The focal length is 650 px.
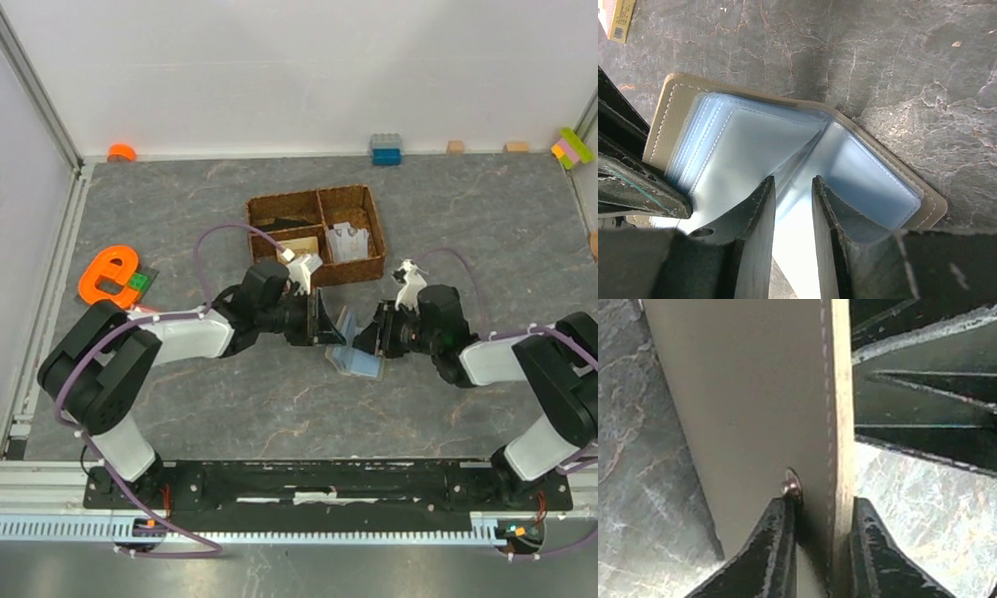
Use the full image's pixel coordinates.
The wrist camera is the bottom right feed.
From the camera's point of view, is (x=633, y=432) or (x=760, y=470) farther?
(x=633, y=432)

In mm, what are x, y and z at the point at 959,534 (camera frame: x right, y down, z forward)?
(78, 41, 309)

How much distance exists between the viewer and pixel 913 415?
17.5 centimetres

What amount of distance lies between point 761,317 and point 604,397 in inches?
2.60

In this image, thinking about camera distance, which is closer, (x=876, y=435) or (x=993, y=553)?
(x=876, y=435)

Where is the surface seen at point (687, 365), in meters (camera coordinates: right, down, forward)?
(-0.028, -0.021, 0.163)

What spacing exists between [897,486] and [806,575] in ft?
0.451

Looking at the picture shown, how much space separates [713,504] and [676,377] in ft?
0.133

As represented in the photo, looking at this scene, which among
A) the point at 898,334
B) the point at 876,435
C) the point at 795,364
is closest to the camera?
the point at 795,364

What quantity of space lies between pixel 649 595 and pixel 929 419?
0.311 ft

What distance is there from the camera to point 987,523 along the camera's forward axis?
0.330 m

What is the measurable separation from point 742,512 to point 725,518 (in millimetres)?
16

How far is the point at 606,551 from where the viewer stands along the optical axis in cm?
17.8

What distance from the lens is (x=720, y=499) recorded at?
0.609 ft

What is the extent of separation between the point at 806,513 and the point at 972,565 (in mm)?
215

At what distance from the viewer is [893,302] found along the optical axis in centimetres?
17.2

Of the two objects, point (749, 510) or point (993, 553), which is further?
point (993, 553)

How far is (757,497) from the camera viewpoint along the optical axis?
0.520ft

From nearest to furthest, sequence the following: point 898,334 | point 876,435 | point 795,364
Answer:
point 795,364, point 898,334, point 876,435

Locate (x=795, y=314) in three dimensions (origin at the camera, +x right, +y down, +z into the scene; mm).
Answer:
(0, -23, 112)

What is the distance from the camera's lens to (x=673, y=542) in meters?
0.193

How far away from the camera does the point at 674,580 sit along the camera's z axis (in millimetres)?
196

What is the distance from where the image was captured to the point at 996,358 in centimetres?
16.2
